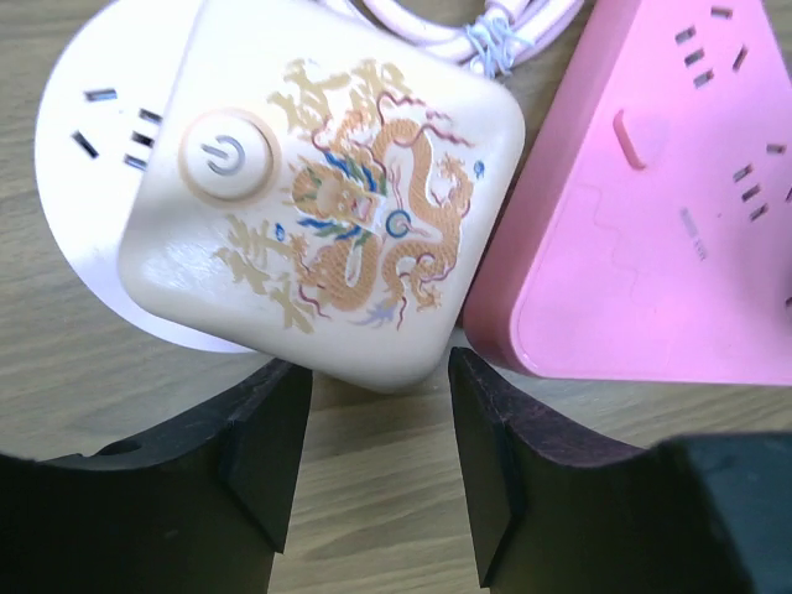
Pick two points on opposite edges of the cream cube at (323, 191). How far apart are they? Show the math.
Physical size ≈ 5.6 cm
Endpoints: (158, 130), (483, 250)
Size in pixels = √((483 − 158)² + (250 − 130)²) = 346 px
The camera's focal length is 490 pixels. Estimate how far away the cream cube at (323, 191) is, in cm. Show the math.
Depth = focal length × physical size / size in pixels = 490 × 5.6 / 346 = 7.9 cm
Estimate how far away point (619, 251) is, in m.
0.132
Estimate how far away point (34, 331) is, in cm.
15.9
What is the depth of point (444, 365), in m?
0.174
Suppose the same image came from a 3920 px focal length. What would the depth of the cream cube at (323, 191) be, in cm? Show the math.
Depth = focal length × physical size / size in pixels = 3920 × 5.6 / 346 = 63.4 cm
